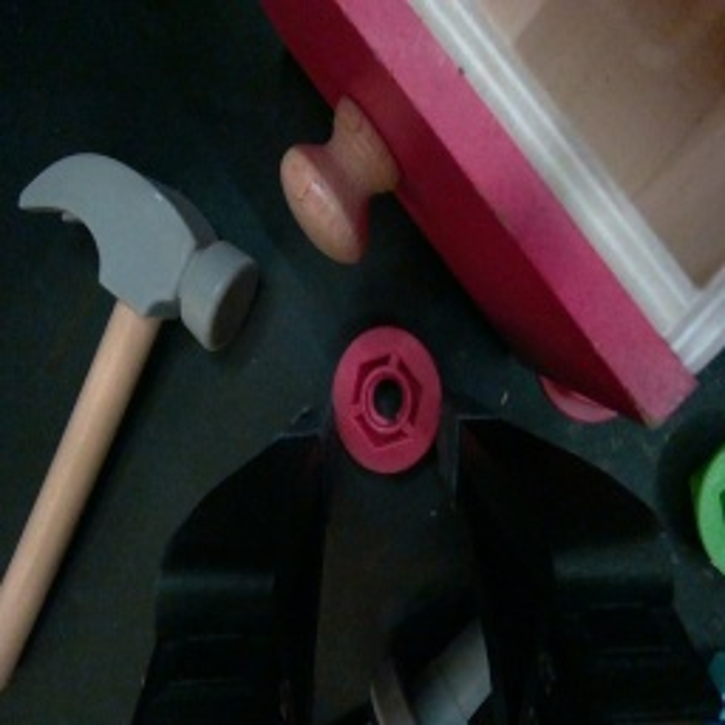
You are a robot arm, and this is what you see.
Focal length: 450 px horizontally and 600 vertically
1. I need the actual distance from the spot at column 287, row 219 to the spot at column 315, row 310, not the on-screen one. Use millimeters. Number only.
26
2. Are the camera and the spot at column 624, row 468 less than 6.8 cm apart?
No
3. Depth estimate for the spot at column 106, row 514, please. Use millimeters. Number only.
166
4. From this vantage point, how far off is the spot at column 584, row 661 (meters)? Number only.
0.067
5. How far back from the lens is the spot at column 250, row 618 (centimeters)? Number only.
7.0
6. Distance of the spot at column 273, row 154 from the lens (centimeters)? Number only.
15.6
